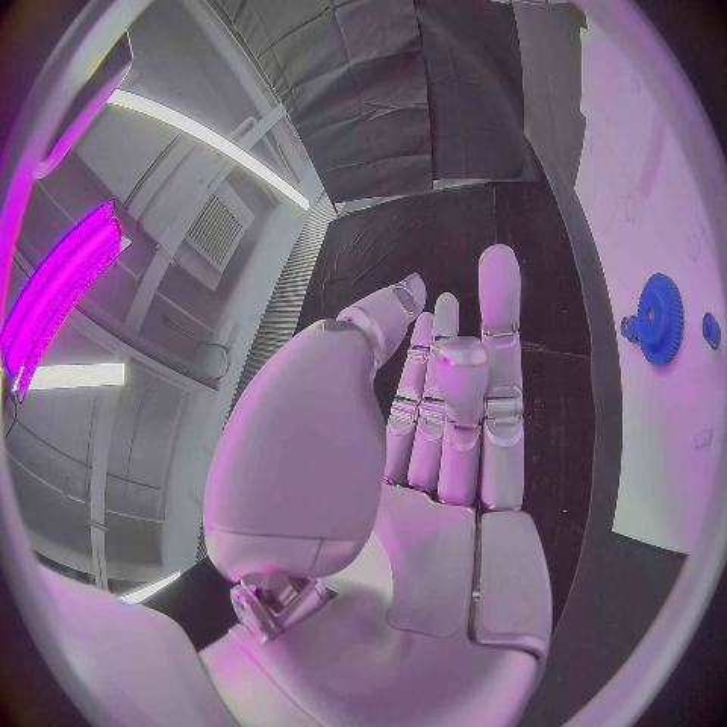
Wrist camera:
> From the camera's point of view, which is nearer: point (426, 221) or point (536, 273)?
Point (536, 273)
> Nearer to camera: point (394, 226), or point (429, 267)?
Point (429, 267)
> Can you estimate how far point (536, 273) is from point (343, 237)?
1.082 m
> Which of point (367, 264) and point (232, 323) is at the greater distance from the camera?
Point (232, 323)
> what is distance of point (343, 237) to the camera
1.202 m
